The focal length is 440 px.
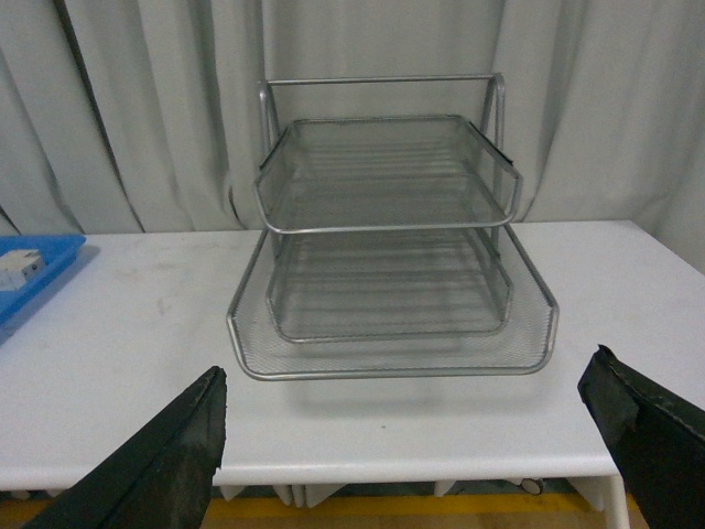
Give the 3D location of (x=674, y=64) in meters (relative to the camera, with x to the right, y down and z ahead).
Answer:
(0.455, -0.291, 0.616)

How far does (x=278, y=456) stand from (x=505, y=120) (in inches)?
22.65

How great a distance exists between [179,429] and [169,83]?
0.645 meters

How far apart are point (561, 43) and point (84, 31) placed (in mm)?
662

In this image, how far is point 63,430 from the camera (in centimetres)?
41.8

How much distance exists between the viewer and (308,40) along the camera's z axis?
0.587 meters

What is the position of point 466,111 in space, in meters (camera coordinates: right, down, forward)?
(0.175, -0.244, 0.674)

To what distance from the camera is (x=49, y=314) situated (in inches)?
23.04

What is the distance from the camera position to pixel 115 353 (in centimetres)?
51.2

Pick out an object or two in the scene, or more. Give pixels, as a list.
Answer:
- rack (386, 220)

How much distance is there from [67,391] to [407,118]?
22.43 inches

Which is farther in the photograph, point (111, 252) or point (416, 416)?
point (111, 252)

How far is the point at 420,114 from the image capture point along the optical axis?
0.677 m

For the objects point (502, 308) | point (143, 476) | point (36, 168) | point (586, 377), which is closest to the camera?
point (143, 476)

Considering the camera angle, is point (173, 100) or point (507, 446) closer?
point (507, 446)

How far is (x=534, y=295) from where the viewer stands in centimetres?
43.2

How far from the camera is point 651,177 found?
0.723 meters

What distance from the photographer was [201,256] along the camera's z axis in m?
0.701
